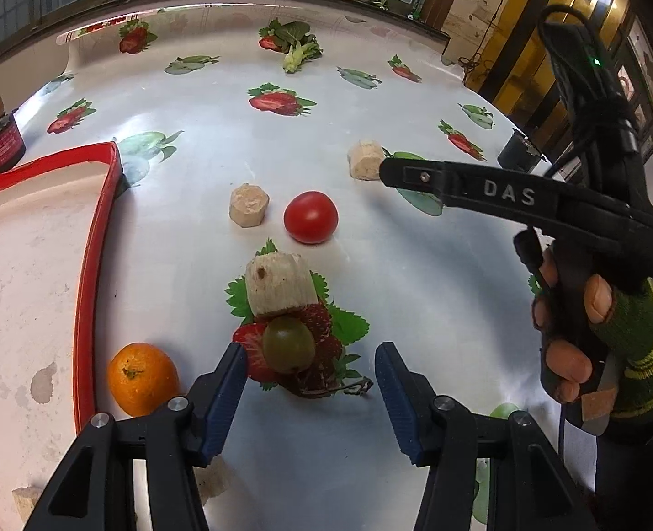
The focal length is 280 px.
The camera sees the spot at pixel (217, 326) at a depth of 13.8 cm.
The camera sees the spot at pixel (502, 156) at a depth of 35.7 cm.
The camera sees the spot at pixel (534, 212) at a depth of 8.5 cm.
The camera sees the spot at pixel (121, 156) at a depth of 18.3 cm.
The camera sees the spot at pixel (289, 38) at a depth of 37.8 cm.
